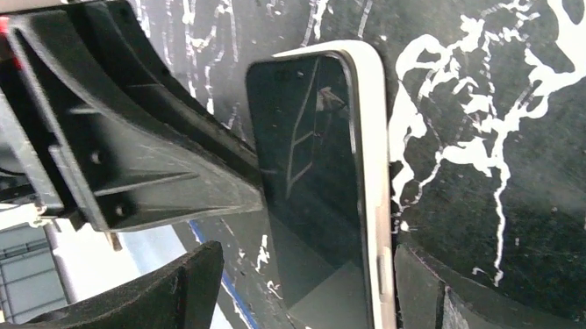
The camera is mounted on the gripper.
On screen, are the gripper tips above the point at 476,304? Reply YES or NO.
YES.
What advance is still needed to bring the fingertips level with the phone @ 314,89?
56 mm.
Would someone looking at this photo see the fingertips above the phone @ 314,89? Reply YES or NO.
NO.
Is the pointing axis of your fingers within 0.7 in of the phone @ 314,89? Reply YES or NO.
NO.
